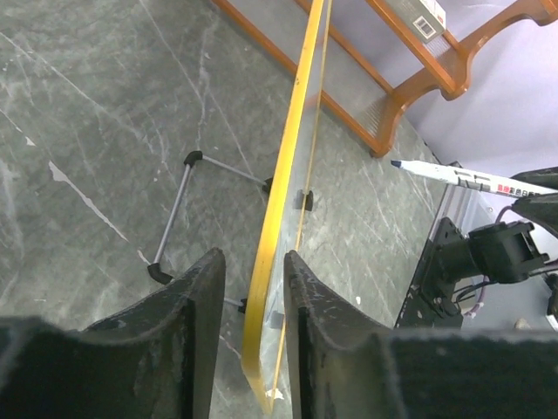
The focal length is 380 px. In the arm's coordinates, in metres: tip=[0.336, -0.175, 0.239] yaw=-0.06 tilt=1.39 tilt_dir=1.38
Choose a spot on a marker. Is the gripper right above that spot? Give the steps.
Marker: pixel (472, 179)
Spot straight below the gripper: (253, 256)
Gap right in the image ≈ 0.118 m
Gap up in the image ≈ 0.058 m
Image right, in the arm's axes = (cos(yaw), sin(yaw)) = (cos(-0.06), sin(-0.06)) = (0.998, -0.060)
Image up, in the arm's axes = (-sin(yaw), cos(yaw)) = (0.060, 0.998)
Move = gap right × image right + gap up × image up = 0.118 × (0.998, -0.060) + 0.058 × (0.060, 0.998) = (0.121, 0.051) m
Goal = tip + move = (0.336, -0.175) + (0.121, 0.051) = (0.457, -0.124) m
Distance to move = √(0.121² + 0.051²) = 0.131 m
Lined up (within 0.02 m)? 0.131 ≥ 0.02, so no
